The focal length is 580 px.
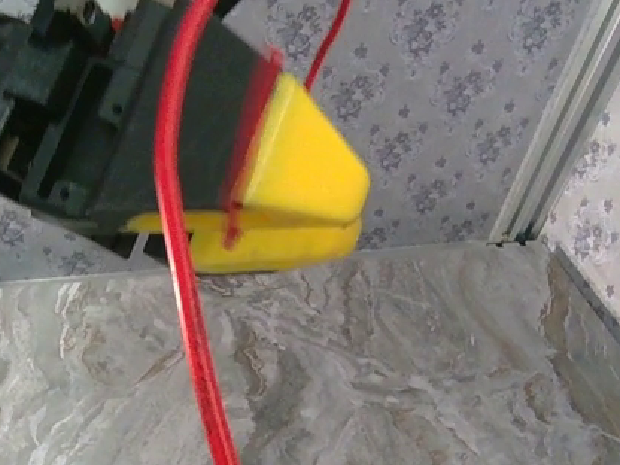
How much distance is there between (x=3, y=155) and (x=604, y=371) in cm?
56.9

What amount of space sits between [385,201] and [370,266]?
0.088 metres

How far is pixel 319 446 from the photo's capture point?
0.469 metres

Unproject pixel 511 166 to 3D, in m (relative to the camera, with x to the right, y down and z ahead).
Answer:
(0.229, -0.074, 0.699)

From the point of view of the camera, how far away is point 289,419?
484 millimetres

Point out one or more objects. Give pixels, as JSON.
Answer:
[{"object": "red cable", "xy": [197, 325]}]

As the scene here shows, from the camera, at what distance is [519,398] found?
1.735ft

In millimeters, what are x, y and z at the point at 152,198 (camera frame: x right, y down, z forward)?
(-38, -8, 137)

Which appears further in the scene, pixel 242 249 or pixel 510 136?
pixel 510 136

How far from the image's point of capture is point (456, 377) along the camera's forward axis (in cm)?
53.8

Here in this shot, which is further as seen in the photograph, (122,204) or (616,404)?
(616,404)

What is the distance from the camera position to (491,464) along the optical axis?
476mm

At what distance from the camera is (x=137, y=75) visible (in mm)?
146

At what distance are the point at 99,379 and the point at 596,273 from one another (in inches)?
20.47

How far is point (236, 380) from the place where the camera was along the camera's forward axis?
1.664ft

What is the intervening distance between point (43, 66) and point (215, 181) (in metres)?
0.053

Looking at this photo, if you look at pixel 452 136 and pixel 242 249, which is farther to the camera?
pixel 452 136

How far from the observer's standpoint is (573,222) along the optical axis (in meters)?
0.679
